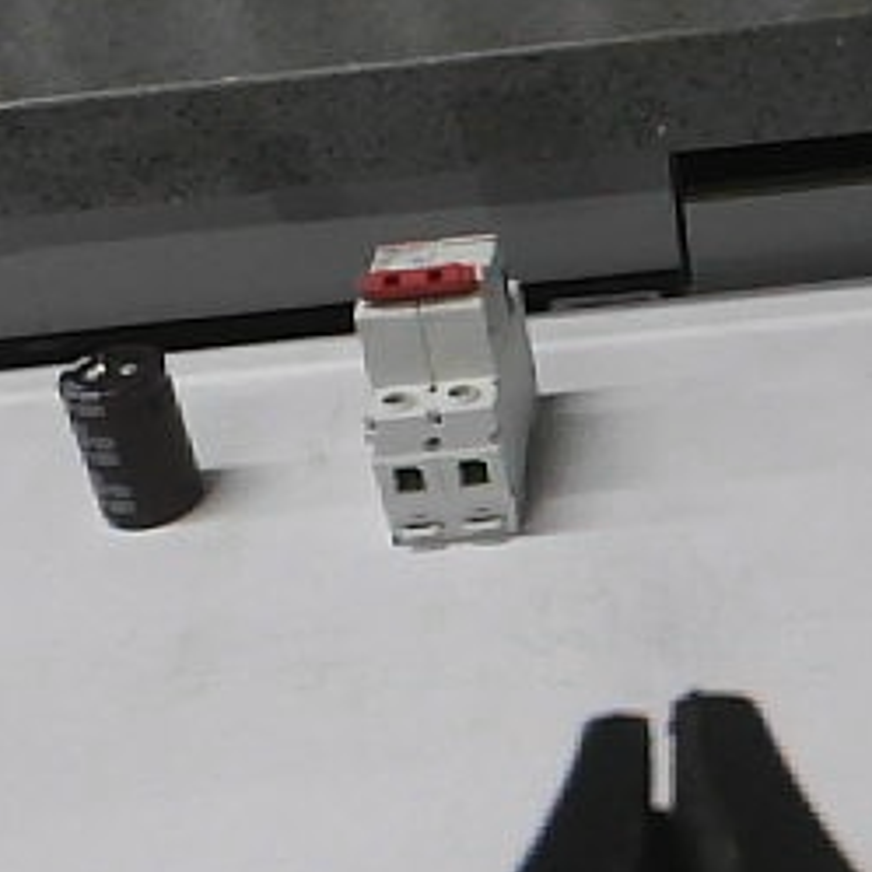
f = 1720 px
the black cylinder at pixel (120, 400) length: 0.05m
